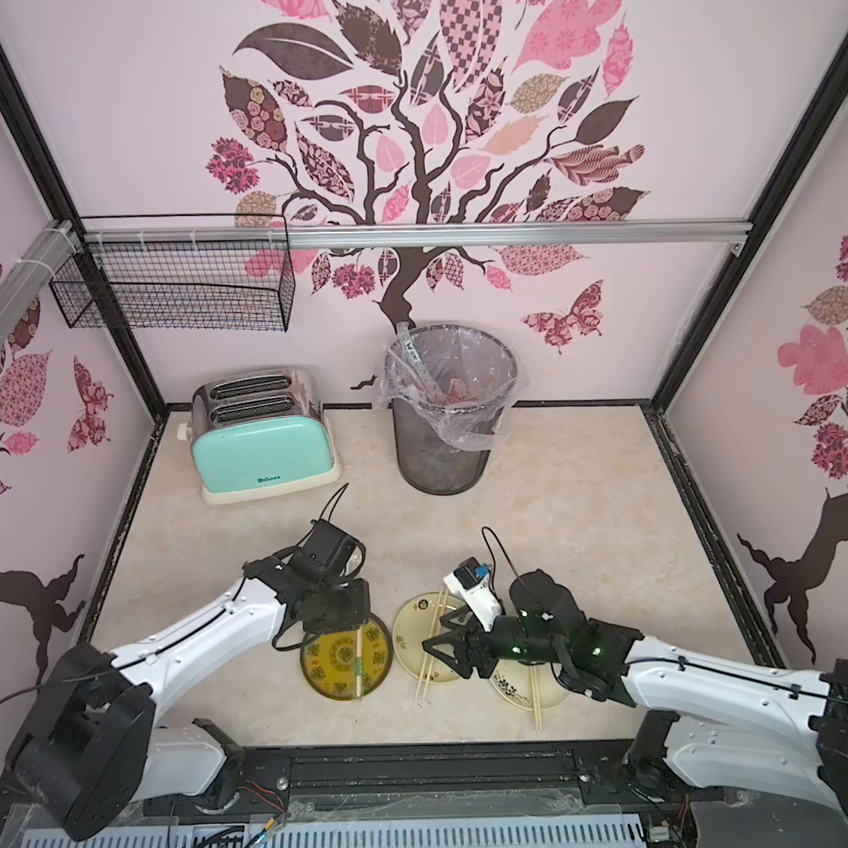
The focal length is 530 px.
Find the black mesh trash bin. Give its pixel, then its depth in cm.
(450, 387), 109.6 cm
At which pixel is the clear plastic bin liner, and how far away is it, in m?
(465, 378), 1.059 m
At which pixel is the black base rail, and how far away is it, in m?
(253, 782), 0.740 m
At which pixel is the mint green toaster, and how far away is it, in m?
(259, 434), 0.942 m
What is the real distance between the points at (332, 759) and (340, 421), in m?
0.67
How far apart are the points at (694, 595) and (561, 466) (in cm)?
34.2
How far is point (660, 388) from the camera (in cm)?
123.8
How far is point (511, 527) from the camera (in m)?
1.03
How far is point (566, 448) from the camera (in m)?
1.16
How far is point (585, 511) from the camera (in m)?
1.06
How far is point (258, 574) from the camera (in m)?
0.60
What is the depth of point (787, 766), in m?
0.51
